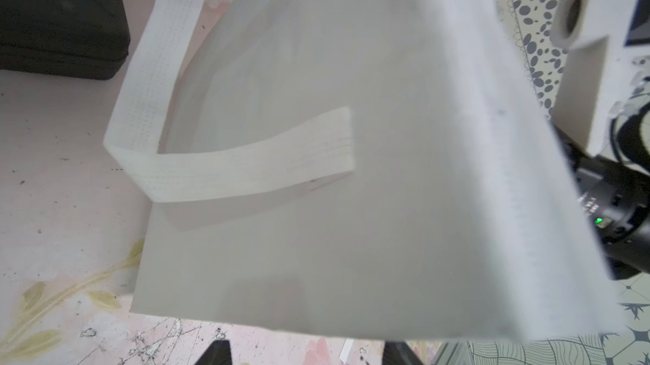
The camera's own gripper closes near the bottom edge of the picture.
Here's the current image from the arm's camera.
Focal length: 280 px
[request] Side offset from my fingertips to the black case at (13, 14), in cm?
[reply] 17.8 centimetres to the left
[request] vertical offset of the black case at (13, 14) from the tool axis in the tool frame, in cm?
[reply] 10.6 centimetres up
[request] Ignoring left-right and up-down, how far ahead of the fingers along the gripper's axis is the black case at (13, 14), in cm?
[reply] 13.3 centimetres
